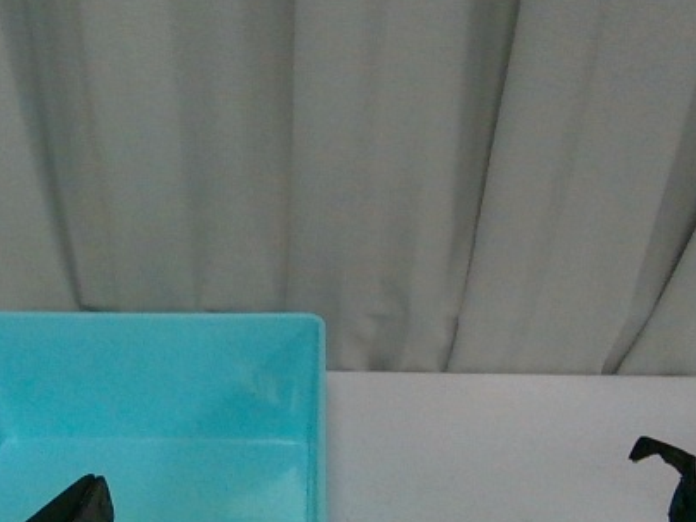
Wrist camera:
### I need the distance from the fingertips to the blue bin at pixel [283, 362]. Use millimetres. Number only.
366

